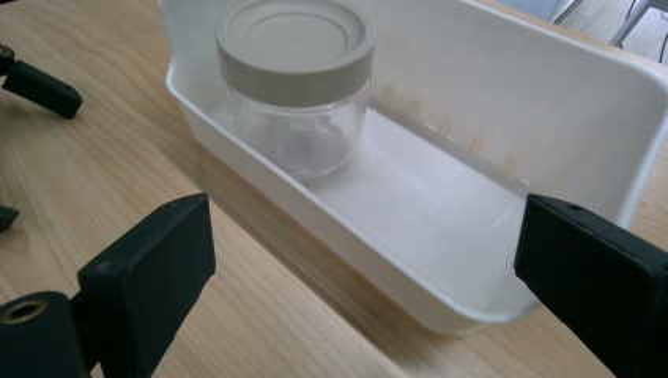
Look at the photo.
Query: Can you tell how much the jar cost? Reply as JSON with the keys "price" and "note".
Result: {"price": null, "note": "The price can't be told from the photo."}
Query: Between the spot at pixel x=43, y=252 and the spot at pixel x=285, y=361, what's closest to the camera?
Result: The spot at pixel x=285, y=361.
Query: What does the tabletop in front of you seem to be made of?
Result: It seems to be made of wood or a wood-look laminate.
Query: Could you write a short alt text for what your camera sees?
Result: A clear jar with a pale lid sits inside a white bin on a table, with black gripper fingers in the foreground.
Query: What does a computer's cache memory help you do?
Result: Cache memory keeps frequently used data close to the processor so it can be fetched faster.
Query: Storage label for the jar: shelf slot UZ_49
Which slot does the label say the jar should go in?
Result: The label says the jar should go in shelf slot UZ_49.
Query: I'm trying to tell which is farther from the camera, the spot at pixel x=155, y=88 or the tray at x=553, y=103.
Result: The spot at pixel x=155, y=88.
